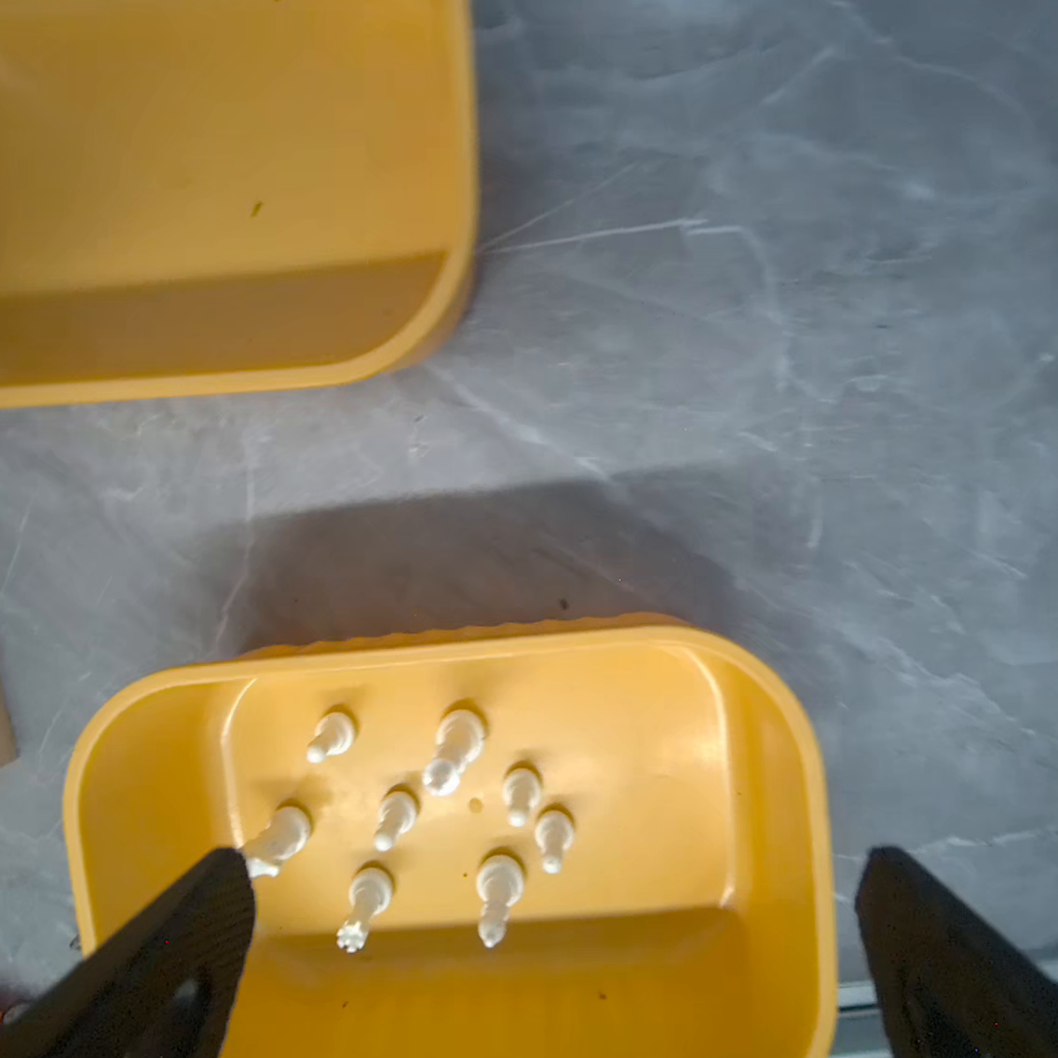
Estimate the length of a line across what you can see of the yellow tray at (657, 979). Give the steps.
True size ≈ 24.4 cm
Edges: (70, 858), (830, 858)
Size in the image = 830 − 70 = 760 px
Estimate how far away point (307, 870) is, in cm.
27.0
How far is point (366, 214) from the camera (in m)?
0.242
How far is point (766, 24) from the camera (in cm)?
23.1
